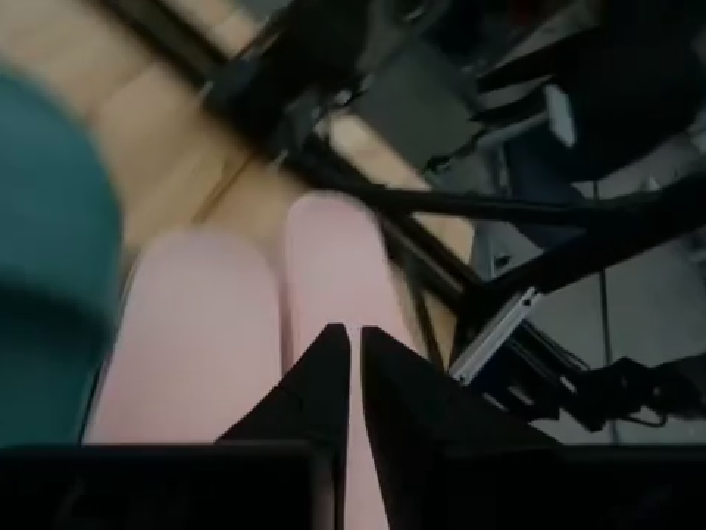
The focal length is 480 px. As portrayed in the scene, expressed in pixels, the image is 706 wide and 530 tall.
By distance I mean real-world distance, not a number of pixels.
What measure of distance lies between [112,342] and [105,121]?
31.0 centimetres

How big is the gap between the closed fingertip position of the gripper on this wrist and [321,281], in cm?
16.6

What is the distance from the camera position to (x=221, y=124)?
0.52 m

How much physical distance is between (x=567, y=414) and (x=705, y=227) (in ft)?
1.22

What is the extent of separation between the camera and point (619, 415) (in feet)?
2.32

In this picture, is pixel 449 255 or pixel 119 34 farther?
pixel 449 255

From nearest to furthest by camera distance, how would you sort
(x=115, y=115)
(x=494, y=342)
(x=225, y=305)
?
(x=225, y=305) → (x=115, y=115) → (x=494, y=342)

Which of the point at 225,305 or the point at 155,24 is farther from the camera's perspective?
the point at 155,24

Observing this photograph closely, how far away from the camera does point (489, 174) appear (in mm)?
2078

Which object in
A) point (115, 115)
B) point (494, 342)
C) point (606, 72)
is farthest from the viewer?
point (606, 72)

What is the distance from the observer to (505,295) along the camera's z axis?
60.2cm

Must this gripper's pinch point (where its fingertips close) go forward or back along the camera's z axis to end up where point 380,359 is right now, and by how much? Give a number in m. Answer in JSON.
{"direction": "back", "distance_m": 0.023}

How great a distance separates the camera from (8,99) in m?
0.21

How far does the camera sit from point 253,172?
520 mm

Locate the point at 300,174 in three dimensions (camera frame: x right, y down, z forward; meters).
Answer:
(-0.063, -0.107, 0.561)

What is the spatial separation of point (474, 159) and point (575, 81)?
0.47 metres

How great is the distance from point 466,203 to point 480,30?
264.0 centimetres

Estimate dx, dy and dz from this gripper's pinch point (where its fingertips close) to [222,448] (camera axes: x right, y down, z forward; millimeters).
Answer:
(-10, -6, -75)

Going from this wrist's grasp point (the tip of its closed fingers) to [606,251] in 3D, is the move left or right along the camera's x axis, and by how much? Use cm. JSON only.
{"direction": "right", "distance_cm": 26.5}

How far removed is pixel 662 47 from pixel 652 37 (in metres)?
0.07

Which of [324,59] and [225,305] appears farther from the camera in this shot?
[324,59]

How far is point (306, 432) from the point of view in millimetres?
60

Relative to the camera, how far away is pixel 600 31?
6.613ft

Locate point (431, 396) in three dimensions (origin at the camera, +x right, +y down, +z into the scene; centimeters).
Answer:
(1.2, 2.0, 7.2)

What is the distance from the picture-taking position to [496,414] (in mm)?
67

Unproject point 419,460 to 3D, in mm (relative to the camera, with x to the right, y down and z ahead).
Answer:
(9, 27, 67)

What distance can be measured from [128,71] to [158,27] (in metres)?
0.08
